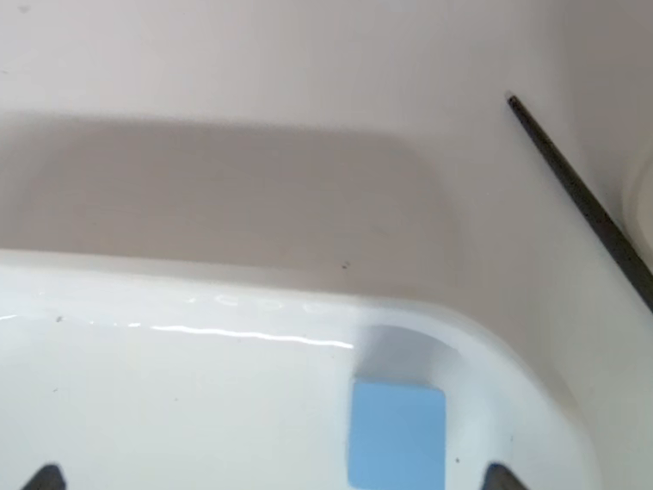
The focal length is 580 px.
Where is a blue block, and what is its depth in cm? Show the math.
Position in the image: (396, 423)
Endpoints: (348, 436), (445, 442)
Span in pixels = √((445 - 348)² + (442 - 436)²) = 97 px
Physical span ≈ 3.0 cm
Depth = focal length × physical span / span in pixels = 580 × 3.0 / 97 = 17.9 cm
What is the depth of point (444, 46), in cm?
24.8
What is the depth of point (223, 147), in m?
0.246
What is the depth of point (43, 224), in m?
0.247
